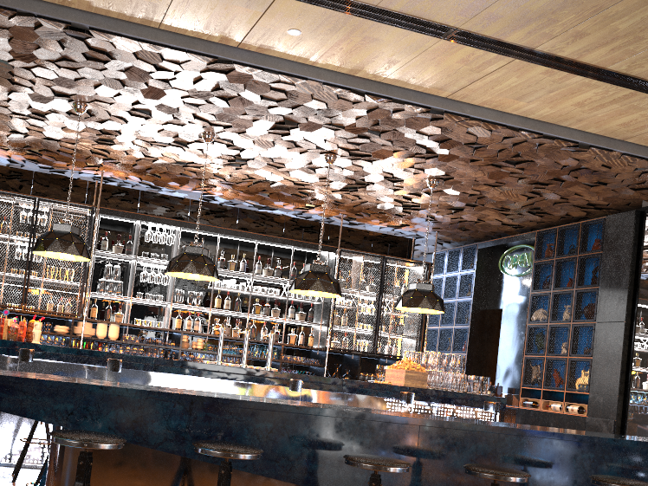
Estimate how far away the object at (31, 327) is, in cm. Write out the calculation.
Opposite edges: (33, 315), (29, 342)
True size ≈ 26.6 cm
Apparent size = √((33 - 29)² + (342 - 315)²) = 27 px
Focal length ≈ 770 px
Distance = focal length × true size / apparent size = 770 × 26.6 / 27 = 758.6 cm
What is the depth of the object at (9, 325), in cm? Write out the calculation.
Opposite edges: (8, 310), (7, 340)
True size ≈ 29.1 cm
Apparent size = √((8 - 7)² + (340 - 310)²) = 30 px
Distance = focal length × true size / apparent size = 770 × 29.1 / 30 = 746.9 cm
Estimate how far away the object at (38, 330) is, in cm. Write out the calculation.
Opposite edges: (41, 317), (36, 343)
True size ≈ 25.4 cm
Apparent size = √((41 - 36)² + (343 - 317)²) = 26 px
Distance = focal length × true size / apparent size = 770 × 25.4 / 26 = 752.2 cm
